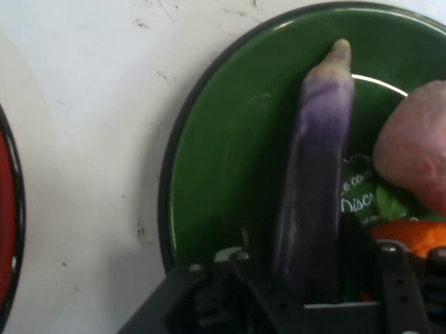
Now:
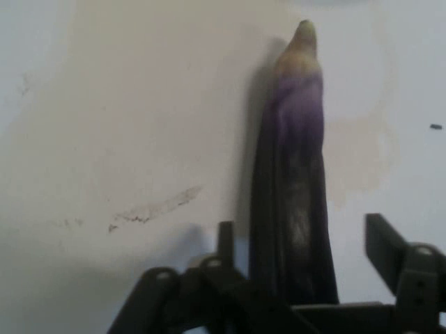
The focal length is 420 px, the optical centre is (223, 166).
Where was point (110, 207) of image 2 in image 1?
out of view
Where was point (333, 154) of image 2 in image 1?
out of view
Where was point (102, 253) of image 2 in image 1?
out of view
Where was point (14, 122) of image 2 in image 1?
out of view
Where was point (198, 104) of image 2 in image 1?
out of view
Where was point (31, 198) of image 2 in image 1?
out of view
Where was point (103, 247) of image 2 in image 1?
out of view
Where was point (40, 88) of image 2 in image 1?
out of view
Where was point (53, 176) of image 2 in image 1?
out of view
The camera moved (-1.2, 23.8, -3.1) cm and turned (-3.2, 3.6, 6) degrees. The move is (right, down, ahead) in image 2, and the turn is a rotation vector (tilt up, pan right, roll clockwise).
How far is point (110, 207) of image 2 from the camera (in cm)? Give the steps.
Same point in image 1: out of view, so can't triangulate
Depth: about 21.1 cm
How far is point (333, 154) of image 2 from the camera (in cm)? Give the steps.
Same point in image 1: out of view, so can't triangulate
Depth: about 24.4 cm
